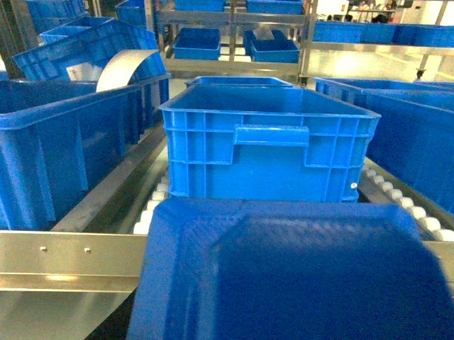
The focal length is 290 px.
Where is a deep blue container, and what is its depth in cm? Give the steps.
Position in the image: (246, 142)
Endpoints: (167, 140), (366, 146)
Size in pixels = √((366 - 167)² + (146 - 140)²) = 199 px
Actual size ≈ 29.5 cm
Distance = focal length × actual size / size in pixels = 290 × 29.5 / 199 = 43.0 cm
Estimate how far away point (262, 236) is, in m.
0.069
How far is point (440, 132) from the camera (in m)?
0.495
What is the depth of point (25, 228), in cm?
38.0
